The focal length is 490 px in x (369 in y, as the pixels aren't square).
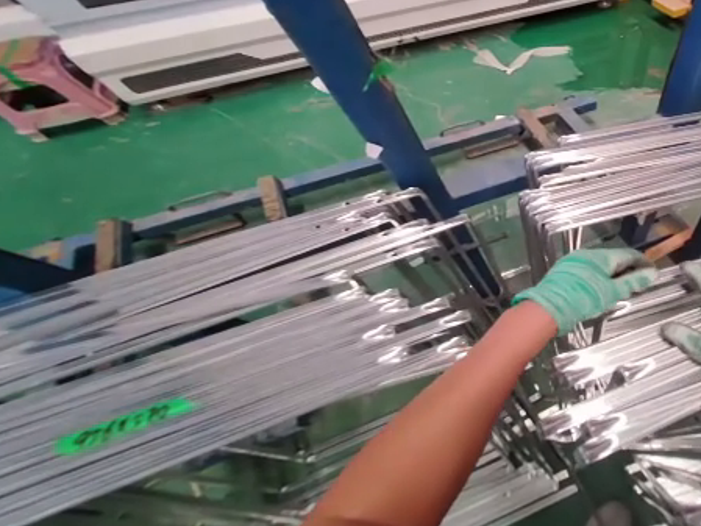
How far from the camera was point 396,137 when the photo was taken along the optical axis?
52.3 centimetres

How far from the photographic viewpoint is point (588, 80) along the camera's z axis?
1.78 meters

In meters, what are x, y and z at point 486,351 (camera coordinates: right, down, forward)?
(0.100, 0.092, 0.408)

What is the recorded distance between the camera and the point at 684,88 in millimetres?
528

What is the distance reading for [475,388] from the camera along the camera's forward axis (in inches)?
15.31

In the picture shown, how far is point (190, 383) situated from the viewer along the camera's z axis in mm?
582

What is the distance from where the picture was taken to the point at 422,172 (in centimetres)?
61.0

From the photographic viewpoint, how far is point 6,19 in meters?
2.22

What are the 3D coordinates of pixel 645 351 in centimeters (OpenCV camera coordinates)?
(24.2, 11.3, 40.8)

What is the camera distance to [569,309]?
0.40 meters

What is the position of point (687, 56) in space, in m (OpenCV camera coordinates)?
(0.389, -0.328, 0.471)

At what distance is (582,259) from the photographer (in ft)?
1.39
